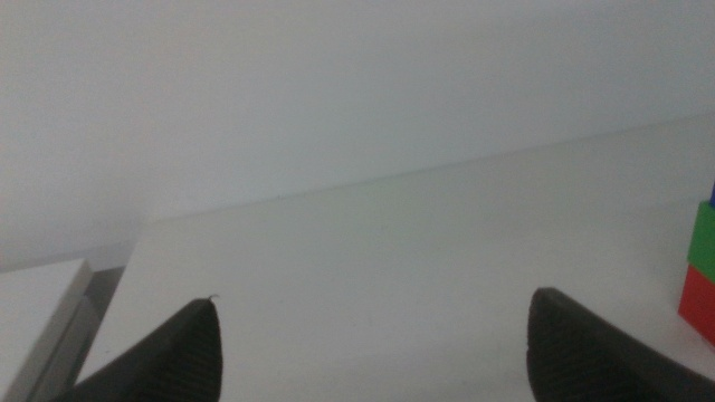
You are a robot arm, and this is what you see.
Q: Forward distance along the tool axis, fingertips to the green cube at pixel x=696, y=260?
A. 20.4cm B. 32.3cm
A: A
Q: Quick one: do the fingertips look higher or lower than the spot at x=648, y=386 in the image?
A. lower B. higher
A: B
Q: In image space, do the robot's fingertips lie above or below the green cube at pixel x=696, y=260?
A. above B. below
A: B
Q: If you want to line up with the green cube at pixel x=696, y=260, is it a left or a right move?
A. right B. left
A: A
